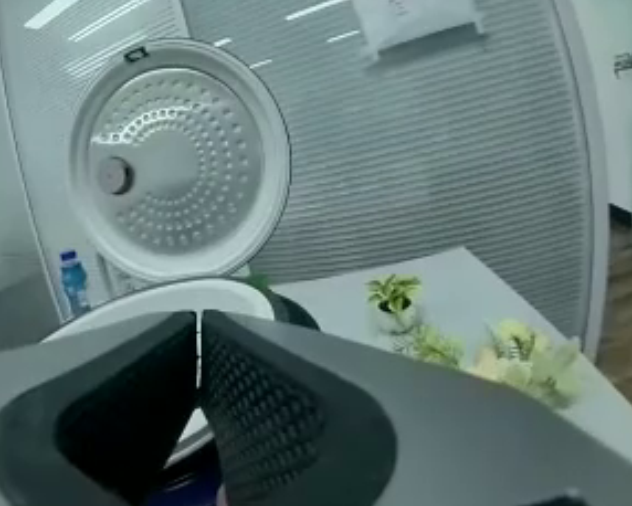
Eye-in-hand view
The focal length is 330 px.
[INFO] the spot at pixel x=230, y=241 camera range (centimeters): 34.4
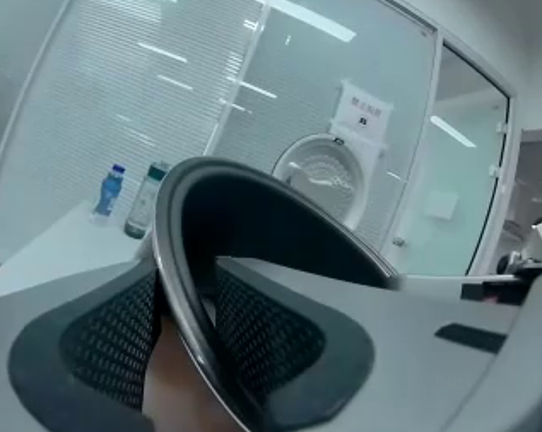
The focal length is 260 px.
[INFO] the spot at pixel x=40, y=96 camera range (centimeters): 87.7
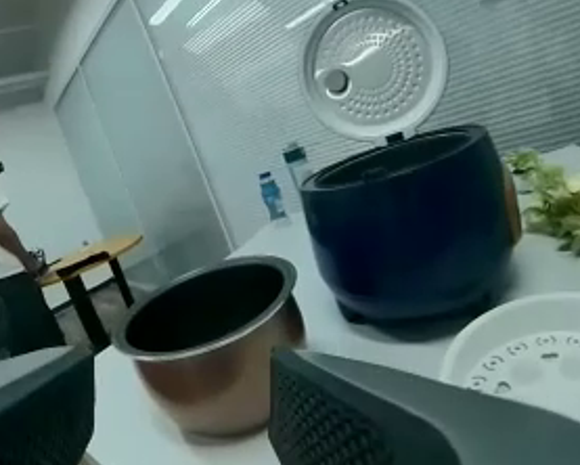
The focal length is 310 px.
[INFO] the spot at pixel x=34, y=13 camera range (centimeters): 208.5
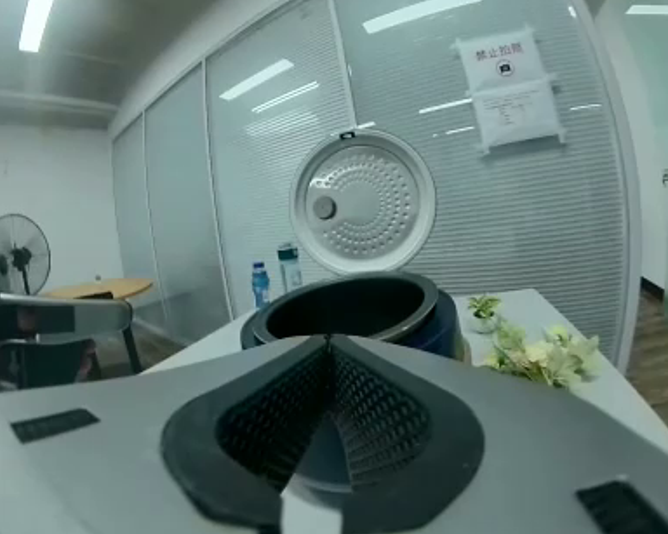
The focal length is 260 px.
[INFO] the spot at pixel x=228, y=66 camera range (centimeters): 134.8
